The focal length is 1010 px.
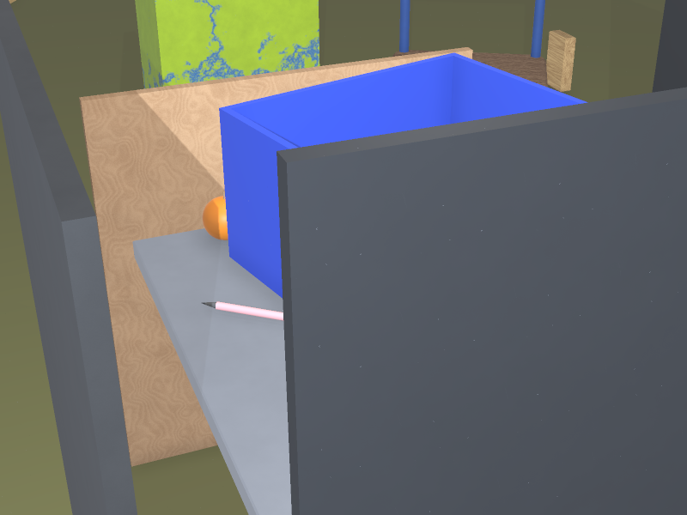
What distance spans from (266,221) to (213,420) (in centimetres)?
29.8

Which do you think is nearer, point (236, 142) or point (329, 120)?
point (236, 142)

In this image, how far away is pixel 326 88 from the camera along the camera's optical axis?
4.566 feet

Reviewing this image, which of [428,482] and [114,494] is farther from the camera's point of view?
[428,482]

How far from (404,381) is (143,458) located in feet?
4.695

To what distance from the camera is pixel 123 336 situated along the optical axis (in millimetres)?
1916

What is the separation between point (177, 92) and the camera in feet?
5.706

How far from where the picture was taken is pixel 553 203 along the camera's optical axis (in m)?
0.718

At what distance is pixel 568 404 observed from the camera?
0.818 m

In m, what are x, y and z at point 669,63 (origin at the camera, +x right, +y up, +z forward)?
(0.532, 0.317, 1.655)

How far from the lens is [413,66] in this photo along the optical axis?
1.467m

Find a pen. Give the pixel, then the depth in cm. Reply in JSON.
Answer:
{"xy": [246, 310], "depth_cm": 128.1}

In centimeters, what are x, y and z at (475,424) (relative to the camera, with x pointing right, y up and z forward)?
(10.3, -13.0, 78.9)

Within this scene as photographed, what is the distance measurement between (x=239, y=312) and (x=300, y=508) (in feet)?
1.794

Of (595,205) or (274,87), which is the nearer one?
(595,205)

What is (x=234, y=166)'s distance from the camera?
1.329 meters

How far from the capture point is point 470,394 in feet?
2.533

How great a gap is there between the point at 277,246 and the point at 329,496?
22.22 inches
